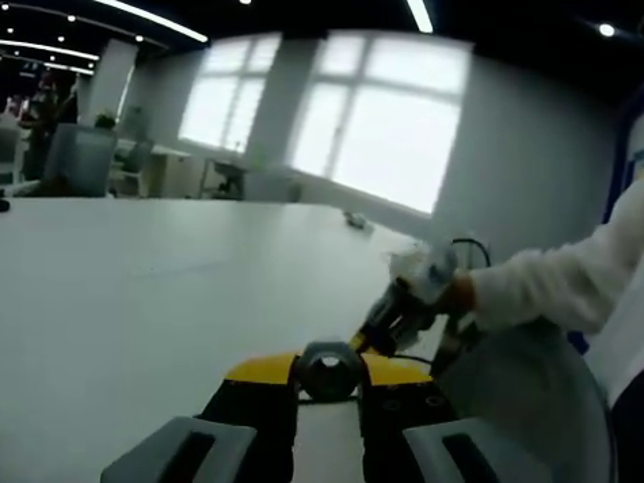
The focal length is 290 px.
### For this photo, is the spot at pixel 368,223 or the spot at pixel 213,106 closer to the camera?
the spot at pixel 368,223

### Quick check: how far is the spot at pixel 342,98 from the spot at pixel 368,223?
about 1.53 m

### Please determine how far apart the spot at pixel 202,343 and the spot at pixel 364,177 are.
about 2.50 m

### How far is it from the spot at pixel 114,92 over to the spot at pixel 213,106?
about 2.55 m

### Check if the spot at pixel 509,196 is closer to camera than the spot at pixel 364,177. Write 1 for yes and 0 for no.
1

